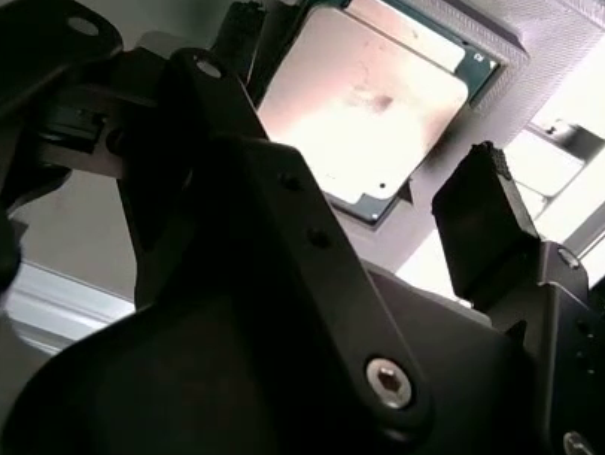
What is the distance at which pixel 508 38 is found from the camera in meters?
0.132

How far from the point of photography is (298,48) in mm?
130

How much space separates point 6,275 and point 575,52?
0.448 feet

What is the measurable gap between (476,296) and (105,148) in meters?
0.083

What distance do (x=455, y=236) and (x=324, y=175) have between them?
0.036 meters

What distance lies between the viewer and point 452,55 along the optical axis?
0.132 metres

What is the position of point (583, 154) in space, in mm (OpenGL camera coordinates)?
(82, 21, -169)

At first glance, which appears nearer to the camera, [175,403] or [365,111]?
[175,403]

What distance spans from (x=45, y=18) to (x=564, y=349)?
3.92 inches

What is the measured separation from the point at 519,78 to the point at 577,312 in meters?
0.067

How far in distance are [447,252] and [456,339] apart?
55 mm

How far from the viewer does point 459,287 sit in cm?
13.4

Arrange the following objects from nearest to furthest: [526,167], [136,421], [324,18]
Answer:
[136,421] → [324,18] → [526,167]

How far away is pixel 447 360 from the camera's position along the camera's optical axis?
86 mm

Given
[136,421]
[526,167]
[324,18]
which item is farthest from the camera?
[526,167]

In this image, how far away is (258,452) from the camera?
2.51 inches

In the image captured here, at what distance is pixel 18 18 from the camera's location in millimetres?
94

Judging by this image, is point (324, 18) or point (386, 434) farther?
point (324, 18)

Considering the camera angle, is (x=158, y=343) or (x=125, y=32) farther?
(x=125, y=32)

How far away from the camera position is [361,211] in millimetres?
161

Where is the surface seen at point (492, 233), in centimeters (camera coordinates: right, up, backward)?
(4.3, -0.1, -13.2)

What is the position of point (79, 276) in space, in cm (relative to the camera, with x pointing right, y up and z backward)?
(-7.3, -1.6, -19.7)

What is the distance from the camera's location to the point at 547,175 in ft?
0.566
